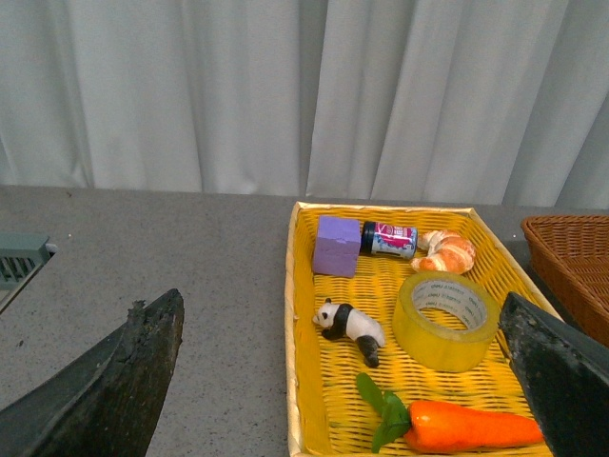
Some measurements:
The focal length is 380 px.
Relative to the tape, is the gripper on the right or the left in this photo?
left
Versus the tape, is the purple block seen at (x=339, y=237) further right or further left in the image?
left
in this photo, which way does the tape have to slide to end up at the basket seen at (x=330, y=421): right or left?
left
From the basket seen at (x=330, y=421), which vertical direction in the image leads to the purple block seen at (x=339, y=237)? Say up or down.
up
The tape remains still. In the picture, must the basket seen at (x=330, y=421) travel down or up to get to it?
up
